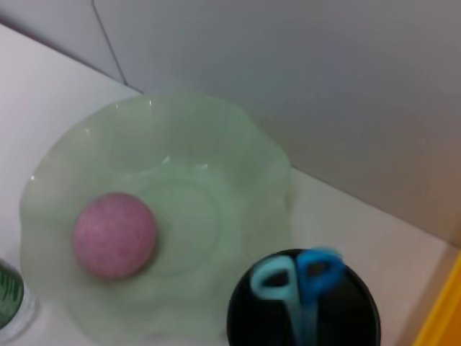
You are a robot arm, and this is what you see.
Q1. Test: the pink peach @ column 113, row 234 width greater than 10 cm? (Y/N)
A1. N

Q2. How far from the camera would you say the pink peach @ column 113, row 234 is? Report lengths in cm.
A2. 32.5 cm

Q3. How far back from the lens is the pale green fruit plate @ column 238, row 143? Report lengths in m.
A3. 0.379 m

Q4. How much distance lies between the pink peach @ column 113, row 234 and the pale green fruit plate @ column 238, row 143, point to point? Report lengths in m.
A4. 0.129 m

